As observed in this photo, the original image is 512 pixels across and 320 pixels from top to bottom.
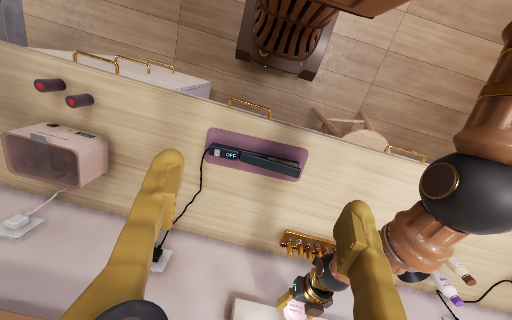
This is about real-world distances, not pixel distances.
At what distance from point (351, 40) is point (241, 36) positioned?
630mm

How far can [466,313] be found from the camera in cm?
82.0

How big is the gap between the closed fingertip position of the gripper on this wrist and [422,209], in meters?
0.244

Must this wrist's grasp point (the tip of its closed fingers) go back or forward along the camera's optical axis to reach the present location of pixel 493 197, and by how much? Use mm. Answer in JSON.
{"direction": "forward", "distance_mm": 65}

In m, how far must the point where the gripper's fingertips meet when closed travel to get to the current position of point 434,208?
0.227

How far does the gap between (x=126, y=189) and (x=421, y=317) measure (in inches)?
44.94

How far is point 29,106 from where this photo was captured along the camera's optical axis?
63.7 centimetres

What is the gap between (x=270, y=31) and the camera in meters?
0.961

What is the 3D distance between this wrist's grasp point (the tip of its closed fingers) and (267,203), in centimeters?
61.1

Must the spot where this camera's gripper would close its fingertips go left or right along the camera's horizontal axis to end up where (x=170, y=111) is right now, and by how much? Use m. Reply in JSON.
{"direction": "left", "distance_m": 0.258}

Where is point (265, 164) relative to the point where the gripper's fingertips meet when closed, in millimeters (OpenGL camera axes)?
(24, 8, -483)

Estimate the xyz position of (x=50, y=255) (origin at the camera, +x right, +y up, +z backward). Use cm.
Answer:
(-58.2, -27.0, -59.3)

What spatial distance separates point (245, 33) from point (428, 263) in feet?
3.886

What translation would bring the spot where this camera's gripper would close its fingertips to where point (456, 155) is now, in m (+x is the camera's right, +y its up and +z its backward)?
(0.220, 0.026, -0.100)

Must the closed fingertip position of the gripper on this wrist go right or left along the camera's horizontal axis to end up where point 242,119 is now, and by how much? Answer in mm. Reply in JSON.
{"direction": "left", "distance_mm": 44}

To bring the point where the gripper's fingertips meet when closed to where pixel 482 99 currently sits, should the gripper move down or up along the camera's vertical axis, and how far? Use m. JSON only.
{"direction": "up", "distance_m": 0.087}

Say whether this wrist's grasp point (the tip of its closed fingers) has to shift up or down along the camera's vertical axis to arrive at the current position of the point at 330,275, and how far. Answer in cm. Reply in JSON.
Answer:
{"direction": "down", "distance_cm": 20.8}

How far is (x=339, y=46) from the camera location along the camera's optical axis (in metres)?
1.213

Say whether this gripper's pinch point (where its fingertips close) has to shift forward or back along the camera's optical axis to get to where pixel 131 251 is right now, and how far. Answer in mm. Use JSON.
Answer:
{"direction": "back", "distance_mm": 69}

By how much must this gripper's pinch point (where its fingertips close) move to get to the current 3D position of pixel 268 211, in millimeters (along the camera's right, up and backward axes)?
(40, -161, -609)
